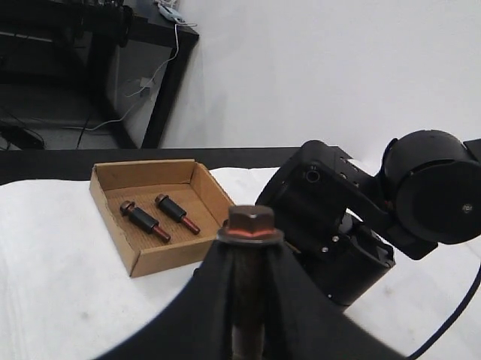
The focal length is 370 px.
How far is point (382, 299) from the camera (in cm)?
52.0
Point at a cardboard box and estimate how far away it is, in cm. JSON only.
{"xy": [161, 254], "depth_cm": 39.8}
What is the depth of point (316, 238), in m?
0.270
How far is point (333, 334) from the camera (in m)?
0.068
